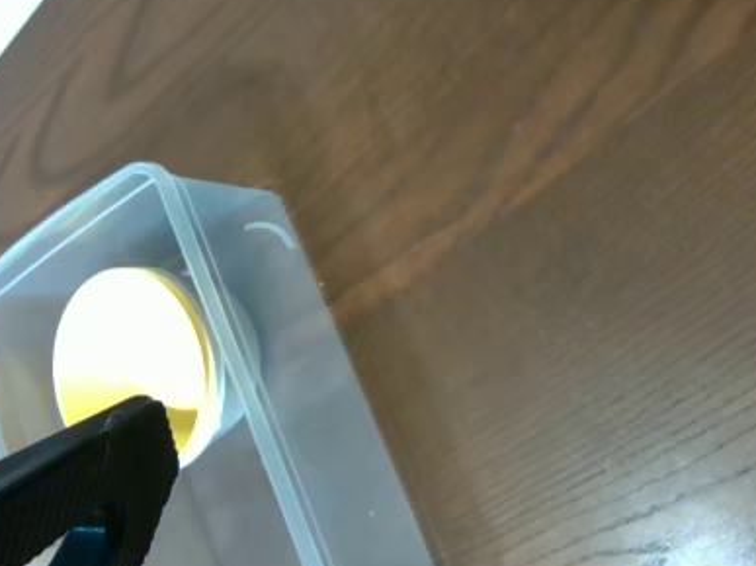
To aim at the container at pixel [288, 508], where should the TCP go, across and up or down?
(a) right 7.8 centimeters, then down 15.4 centimeters
(b) left 7.8 centimeters, then down 15.4 centimeters
(c) left 7.8 centimeters, then up 15.4 centimeters
(d) right 7.8 centimeters, then up 15.4 centimeters
b
Forward distance along the tool axis, fingertips to the container?
(a) 27.3 centimeters
(b) 59.5 centimeters
(c) 12.6 centimeters
c
